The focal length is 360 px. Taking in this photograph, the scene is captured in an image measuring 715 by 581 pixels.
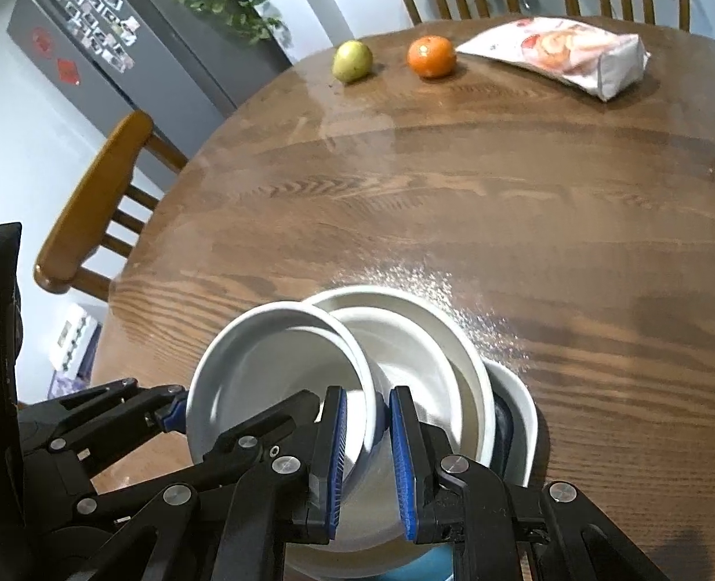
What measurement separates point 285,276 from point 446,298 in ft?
0.47

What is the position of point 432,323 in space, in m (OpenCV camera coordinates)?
(0.033, 0.014, 0.152)

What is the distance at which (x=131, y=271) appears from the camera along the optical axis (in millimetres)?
461

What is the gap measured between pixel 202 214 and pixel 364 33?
1285 millimetres

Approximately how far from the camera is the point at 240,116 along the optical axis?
0.57 meters

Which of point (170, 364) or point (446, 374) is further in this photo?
point (170, 364)

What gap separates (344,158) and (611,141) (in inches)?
10.46

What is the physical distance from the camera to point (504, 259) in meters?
0.23

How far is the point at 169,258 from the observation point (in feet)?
1.37

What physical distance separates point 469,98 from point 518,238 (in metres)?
0.20

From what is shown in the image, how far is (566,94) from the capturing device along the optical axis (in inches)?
11.11

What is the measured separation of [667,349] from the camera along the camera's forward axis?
0.15m

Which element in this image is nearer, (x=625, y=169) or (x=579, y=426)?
(x=579, y=426)

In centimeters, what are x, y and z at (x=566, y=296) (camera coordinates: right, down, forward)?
(13.1, 0.2, 19.9)

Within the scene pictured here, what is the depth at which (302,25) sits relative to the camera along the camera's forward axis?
1.10 m

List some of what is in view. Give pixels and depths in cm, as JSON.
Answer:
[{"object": "dark blue dish", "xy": [504, 429], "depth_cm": 16.6}, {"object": "light blue bowl", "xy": [425, 569], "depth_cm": 13.6}, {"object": "wider white bowl", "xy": [425, 360], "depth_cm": 13.5}]

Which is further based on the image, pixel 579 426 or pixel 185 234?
pixel 185 234

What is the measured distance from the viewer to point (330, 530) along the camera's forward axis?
0.207ft
